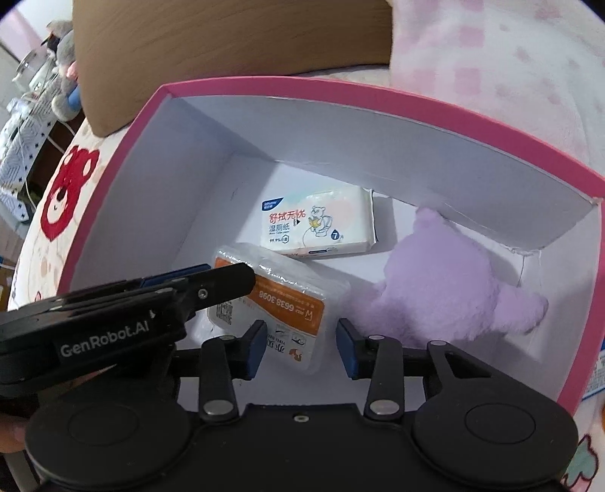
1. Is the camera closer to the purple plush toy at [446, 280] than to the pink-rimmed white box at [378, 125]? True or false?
false
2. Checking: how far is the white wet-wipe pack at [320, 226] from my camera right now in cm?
18.2 cm
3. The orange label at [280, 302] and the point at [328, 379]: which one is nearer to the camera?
the orange label at [280, 302]
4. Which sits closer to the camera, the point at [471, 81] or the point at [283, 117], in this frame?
the point at [471, 81]
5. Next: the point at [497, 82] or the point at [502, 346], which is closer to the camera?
the point at [497, 82]
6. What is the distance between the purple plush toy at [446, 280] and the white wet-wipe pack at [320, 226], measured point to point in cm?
8.4 cm
